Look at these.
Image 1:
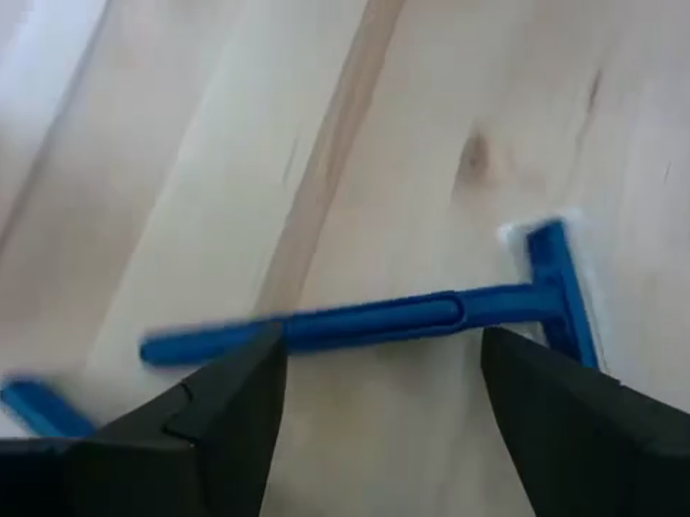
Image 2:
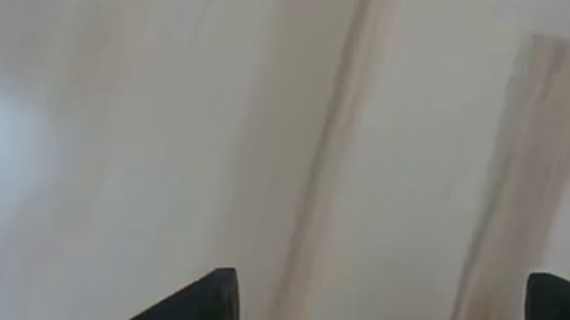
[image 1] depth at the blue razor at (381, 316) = 11.3 cm
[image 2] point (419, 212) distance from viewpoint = 16.7 cm
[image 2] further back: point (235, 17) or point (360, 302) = point (235, 17)
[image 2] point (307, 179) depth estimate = 18.0 cm
